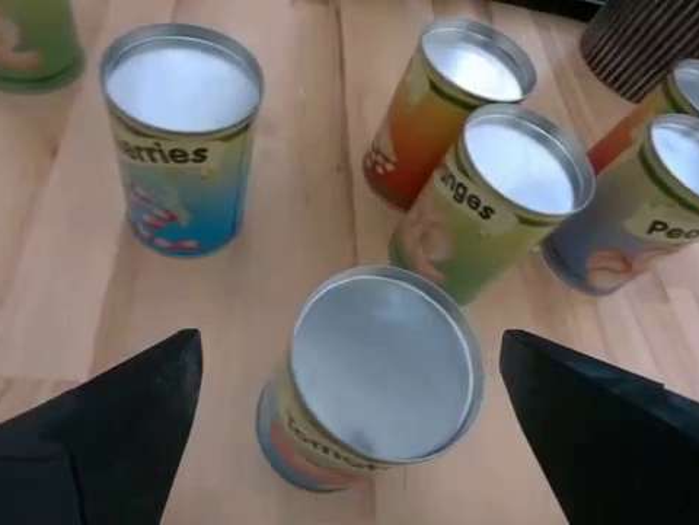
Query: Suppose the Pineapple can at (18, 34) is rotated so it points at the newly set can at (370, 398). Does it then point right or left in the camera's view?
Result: right
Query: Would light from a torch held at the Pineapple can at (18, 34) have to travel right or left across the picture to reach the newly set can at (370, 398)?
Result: right
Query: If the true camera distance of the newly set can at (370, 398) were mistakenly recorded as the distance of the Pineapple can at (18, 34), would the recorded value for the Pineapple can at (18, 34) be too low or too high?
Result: too low
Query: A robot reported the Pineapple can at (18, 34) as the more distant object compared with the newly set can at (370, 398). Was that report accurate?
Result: yes
